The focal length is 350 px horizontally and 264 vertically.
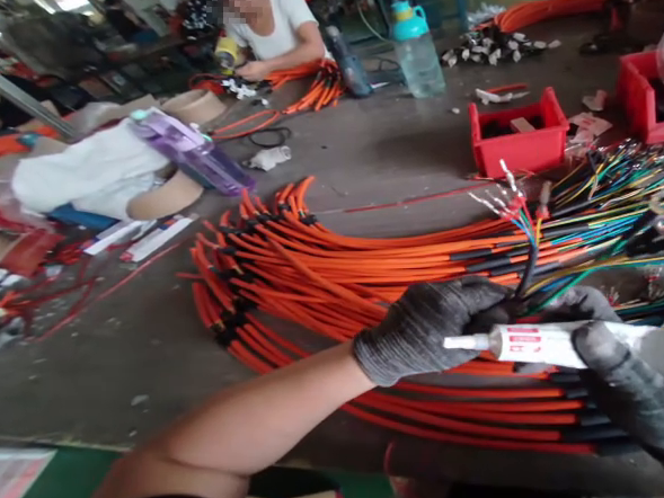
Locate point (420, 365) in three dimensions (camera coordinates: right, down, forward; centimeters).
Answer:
(6.1, 10.9, 23.8)

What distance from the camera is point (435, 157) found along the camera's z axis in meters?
0.770

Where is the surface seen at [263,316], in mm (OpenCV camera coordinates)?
(-109, 152, 636)

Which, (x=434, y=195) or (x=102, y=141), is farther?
(x=102, y=141)

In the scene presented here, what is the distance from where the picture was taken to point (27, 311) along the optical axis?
1.013m

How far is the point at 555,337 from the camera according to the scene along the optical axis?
16.5 centimetres

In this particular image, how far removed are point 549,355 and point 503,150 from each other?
1.777ft

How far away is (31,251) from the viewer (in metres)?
1.199

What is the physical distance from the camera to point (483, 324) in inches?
9.18

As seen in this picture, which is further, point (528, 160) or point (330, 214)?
point (330, 214)

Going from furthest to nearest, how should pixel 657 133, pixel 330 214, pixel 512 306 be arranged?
1. pixel 330 214
2. pixel 657 133
3. pixel 512 306

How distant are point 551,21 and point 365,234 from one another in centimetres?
136.9

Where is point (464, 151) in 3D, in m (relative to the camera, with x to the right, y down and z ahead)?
(0.292, -0.286, 0.747)

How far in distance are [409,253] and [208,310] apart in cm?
38.9

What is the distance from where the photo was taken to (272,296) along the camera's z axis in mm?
605

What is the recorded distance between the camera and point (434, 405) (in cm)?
38.9

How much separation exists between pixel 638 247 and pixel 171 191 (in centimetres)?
102.9

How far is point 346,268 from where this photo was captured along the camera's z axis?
0.564 meters

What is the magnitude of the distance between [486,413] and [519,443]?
0.154ft

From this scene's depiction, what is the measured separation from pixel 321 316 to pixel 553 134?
21.30 inches

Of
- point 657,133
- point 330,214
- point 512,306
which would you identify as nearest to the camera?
point 512,306

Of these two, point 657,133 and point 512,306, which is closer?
point 512,306

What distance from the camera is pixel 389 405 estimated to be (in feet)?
1.371
